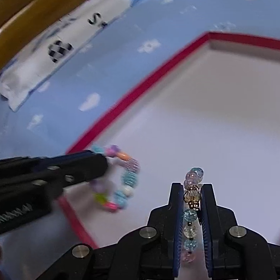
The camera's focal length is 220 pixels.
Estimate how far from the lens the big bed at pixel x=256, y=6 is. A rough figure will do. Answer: 31 centimeters
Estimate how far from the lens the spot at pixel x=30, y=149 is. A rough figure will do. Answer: 33 centimeters
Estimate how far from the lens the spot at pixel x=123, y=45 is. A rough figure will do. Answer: 43 centimeters
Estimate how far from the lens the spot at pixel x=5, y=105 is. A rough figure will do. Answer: 56 centimeters
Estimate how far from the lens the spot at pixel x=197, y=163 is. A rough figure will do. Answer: 18 centimeters
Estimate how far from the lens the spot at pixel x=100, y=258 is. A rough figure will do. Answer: 7 centimeters
